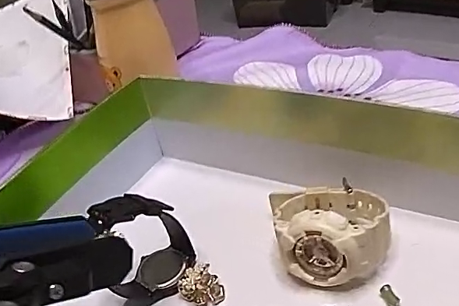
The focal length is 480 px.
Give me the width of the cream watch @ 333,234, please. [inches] 2.3 in.
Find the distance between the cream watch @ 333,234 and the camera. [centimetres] 23.1 cm.
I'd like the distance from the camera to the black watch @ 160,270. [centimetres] 27.2 cm.
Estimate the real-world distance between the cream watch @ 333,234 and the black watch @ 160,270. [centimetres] 10.6 cm.
